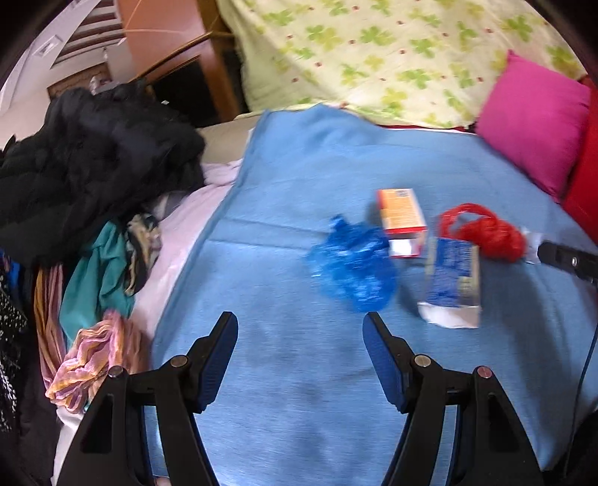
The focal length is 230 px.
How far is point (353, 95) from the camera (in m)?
0.611
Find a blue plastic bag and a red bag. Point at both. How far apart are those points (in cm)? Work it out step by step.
Blue plastic bag: pixel (354, 267), depth: about 20.1 cm
Red bag: pixel (493, 245), depth: about 19.7 cm
Gap across the image: about 18.1 cm
Depth gap = 20.1 - 19.7 = 0.4 cm
Total distance = sqrt(gap across the image^2 + depth gap^2) = sqrt(18.1^2 + 0.4^2) = 18.1 cm
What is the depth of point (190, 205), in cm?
47.4
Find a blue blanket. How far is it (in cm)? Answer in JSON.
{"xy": [302, 411], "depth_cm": 17.2}
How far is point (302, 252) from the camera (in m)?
0.294
